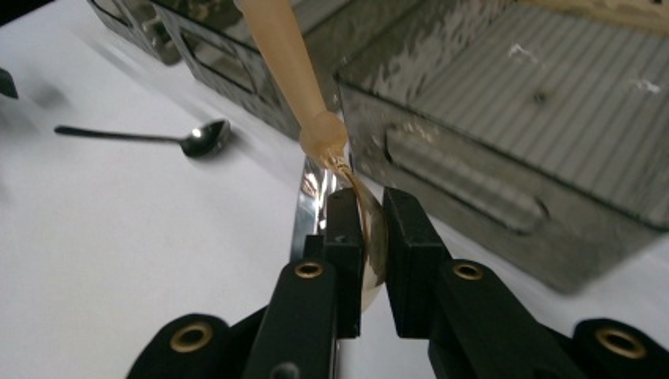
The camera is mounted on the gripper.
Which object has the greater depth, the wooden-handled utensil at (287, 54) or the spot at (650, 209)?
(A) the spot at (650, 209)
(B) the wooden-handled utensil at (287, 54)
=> A
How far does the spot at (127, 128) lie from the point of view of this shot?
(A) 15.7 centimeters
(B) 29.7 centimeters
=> B
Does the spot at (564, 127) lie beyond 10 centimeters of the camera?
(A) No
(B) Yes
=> B
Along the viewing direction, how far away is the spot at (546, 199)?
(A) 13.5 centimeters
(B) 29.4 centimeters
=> A
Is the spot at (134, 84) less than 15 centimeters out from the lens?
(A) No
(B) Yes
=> A
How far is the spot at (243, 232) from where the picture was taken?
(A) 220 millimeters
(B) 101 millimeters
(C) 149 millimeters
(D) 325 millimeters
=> A
